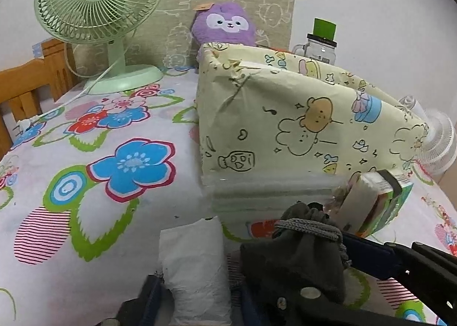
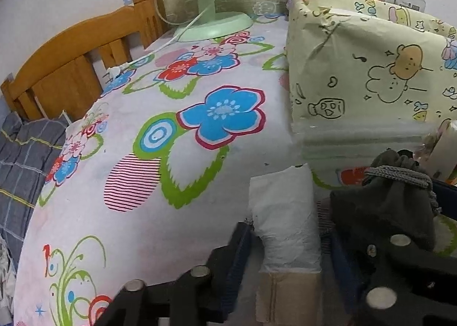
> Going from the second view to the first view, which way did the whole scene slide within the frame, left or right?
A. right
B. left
B. left
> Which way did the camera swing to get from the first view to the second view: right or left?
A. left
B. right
A. left
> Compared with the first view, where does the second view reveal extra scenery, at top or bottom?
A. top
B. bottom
B. bottom
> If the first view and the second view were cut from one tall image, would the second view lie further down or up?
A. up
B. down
B. down
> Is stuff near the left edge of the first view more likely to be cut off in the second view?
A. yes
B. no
B. no
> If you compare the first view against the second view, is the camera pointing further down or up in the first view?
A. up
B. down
A. up
